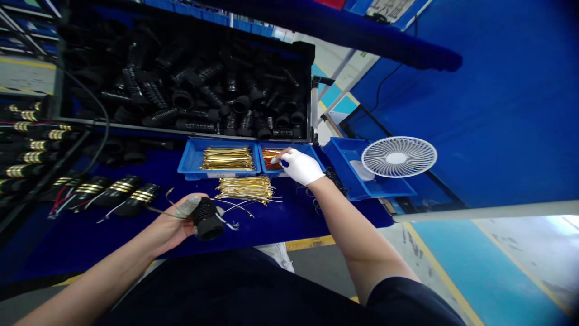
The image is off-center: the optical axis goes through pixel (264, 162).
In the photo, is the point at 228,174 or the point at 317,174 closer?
the point at 317,174

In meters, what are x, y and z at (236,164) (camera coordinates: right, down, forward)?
(-0.080, 0.008, 0.409)

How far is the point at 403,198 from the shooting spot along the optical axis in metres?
0.498

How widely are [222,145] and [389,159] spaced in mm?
484

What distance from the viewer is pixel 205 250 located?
298 mm

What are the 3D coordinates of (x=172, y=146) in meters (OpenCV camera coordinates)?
(-0.273, -0.062, 0.420)

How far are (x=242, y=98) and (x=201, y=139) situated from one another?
195 millimetres

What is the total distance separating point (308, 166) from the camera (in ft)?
1.063

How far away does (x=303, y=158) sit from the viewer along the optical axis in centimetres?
33.0

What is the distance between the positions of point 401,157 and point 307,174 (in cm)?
27.7

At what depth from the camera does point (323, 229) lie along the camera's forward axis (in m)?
0.376

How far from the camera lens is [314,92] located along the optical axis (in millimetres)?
664

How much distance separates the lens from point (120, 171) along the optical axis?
0.347 metres

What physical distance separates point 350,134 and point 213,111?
0.638 meters

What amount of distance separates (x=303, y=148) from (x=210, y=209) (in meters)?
0.388

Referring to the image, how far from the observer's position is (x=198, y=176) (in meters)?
0.372

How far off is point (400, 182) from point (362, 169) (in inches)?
5.15

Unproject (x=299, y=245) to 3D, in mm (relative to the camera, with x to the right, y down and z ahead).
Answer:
(287, 906, 1160)

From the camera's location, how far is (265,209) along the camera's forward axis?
14.76 inches
